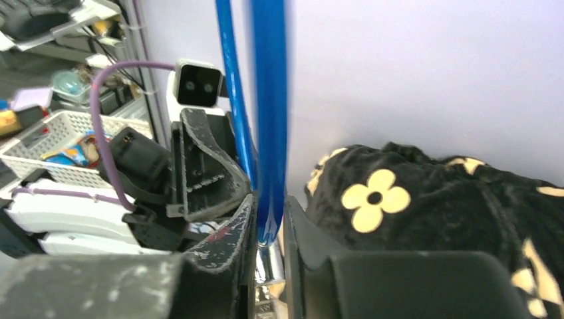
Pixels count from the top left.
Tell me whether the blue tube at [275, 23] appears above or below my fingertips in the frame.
above
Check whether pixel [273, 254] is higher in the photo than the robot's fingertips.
no
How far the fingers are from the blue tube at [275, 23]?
8.9 cm
